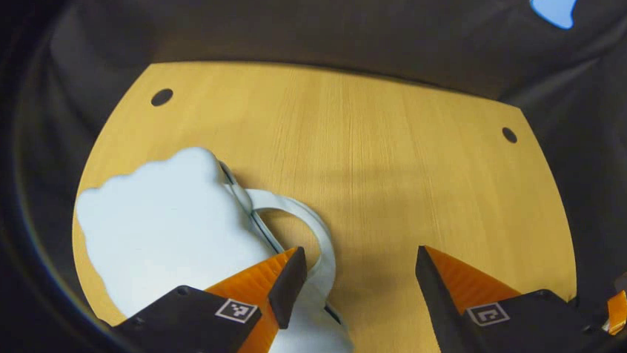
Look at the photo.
Input: Looking at this photo, what's the depth of the looped handle at pixel (324, 244)?
Output: 0.286 m.
Input: At what distance from the camera does the light wooden worktop at pixel (374, 167) appear?
Output: 0.392 m.
Input: How far is the looped handle at pixel (324, 244) located from the light wooden worktop at pixel (374, 167)?
Output: 0.179 m.
Input: the depth at pixel (428, 3)?
Output: 0.266 m.
